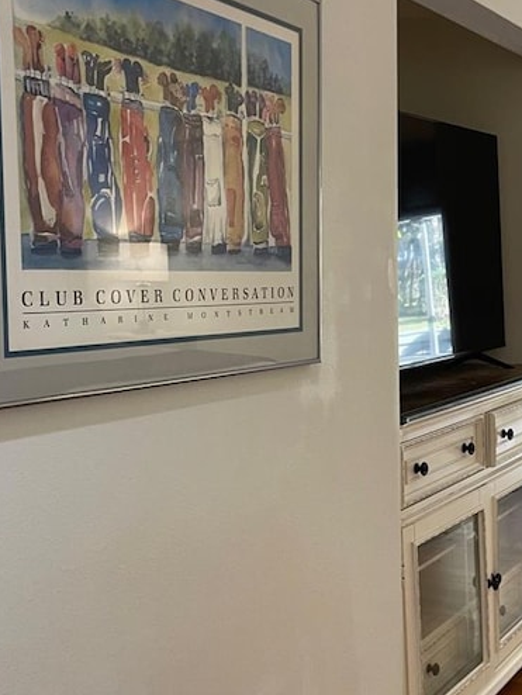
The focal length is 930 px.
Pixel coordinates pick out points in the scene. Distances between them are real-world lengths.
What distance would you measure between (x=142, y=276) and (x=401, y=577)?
1.14 m

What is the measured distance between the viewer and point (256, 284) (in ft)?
5.26

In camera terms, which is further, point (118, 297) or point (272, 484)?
point (272, 484)

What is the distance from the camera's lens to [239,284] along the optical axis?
157cm

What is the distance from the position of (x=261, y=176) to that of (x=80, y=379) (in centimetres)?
53

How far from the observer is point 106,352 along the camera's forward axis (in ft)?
4.31

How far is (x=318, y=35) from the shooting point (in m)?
1.76

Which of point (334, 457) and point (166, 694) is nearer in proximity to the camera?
point (166, 694)

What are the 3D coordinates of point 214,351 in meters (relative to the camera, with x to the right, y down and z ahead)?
(-0.08, 0.01, 1.52)

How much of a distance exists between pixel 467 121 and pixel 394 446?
66.5 inches

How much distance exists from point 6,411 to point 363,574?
1.07 m

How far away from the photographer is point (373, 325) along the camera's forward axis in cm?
201

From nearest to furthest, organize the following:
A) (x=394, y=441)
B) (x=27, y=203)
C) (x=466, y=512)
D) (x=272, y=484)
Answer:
1. (x=27, y=203)
2. (x=272, y=484)
3. (x=394, y=441)
4. (x=466, y=512)

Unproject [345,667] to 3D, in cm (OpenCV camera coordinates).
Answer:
(18, 68, 195)

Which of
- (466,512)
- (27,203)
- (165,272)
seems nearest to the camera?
(27,203)

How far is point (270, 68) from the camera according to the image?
1.62 metres

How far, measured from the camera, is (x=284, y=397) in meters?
1.74

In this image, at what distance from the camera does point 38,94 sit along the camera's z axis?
3.94 ft

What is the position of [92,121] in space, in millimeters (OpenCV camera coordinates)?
(-231, -309, 1285)

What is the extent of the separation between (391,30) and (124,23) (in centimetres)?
90

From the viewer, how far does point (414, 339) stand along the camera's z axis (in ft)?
8.77

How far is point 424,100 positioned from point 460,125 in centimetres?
16

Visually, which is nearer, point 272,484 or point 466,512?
point 272,484
